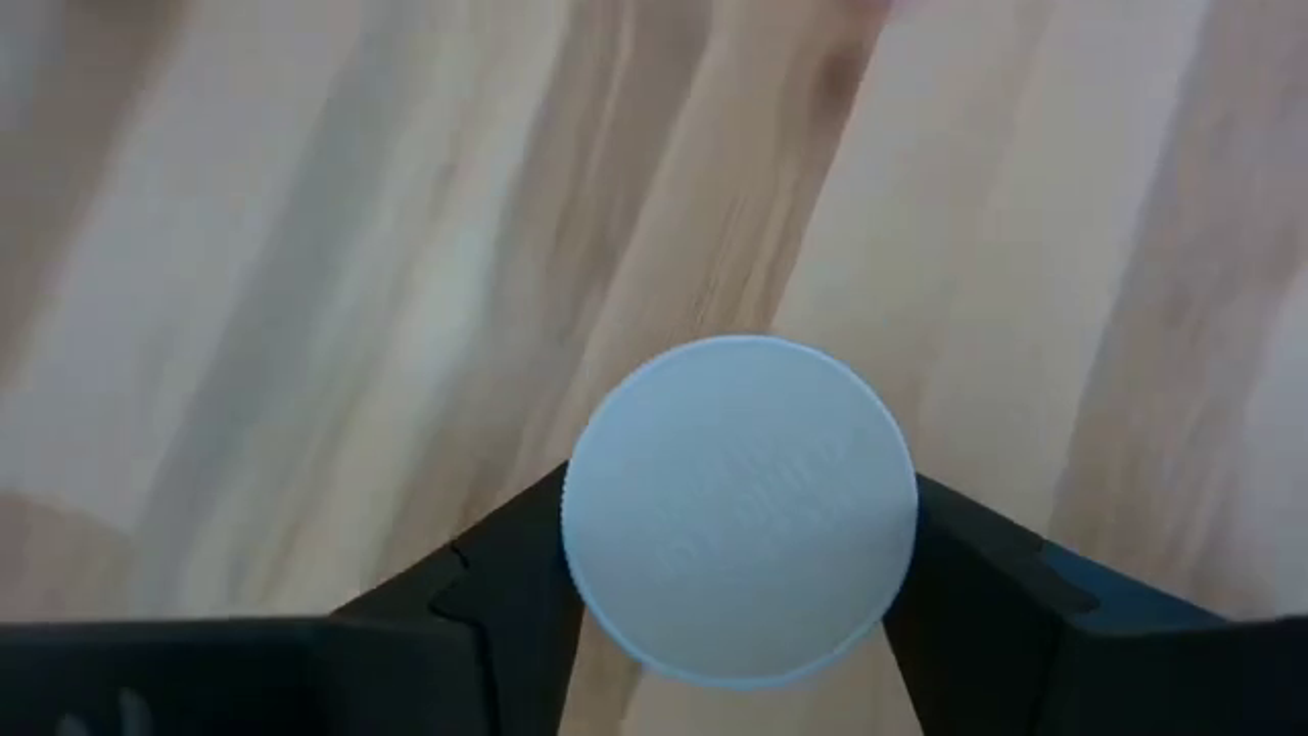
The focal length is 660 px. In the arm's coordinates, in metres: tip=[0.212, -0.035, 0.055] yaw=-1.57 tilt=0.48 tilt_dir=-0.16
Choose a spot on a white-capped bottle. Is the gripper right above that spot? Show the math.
White-capped bottle: pixel (740, 536)
Spot straight below the gripper: (721, 489)
Gap right in the image ≈ -0.003 m
Gap up in the image ≈ -0.005 m
Image right, in the arm's axes = (cos(yaw), sin(yaw)) = (cos(-1.57), sin(-1.57)) = (0.001, -1.000)
Image up, in the arm's axes = (-sin(yaw), cos(yaw)) = (1.000, 0.001)
Move = gap right × image right + gap up × image up = -0.003 × (0.001, -1.000) + (-0.005) × (1.000, 0.001) = (-0.005, 0.003) m
Target = tip + move = (0.212, -0.035) + (-0.005, 0.003) = (0.207, -0.032) m
Distance to move = √((-0.005)² + 0.003²) = 0.006 m
Lined up (within 0.02 m)? 0.006 < 0.02, so yes
